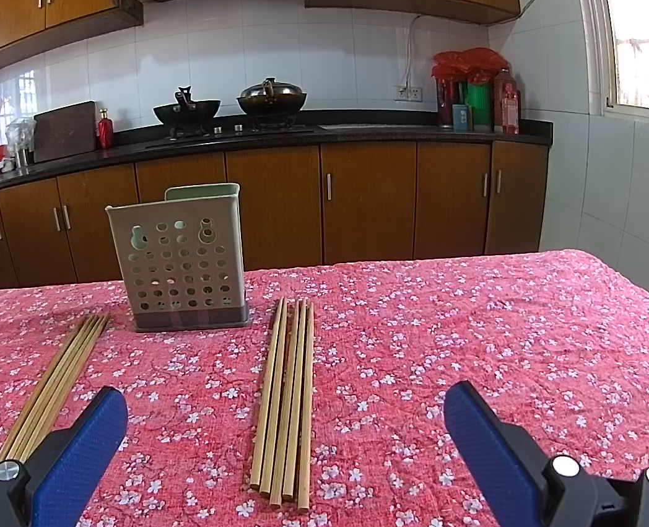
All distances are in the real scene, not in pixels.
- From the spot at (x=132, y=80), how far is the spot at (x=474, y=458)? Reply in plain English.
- It comes to 89 inches.
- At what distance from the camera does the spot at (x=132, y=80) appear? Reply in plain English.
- 69 inches.
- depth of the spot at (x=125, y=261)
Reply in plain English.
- It's 14 inches away.
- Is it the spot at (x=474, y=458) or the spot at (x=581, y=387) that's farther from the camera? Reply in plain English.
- The spot at (x=581, y=387) is farther.
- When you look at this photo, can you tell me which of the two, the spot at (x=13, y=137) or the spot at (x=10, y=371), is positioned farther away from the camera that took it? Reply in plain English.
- the spot at (x=13, y=137)
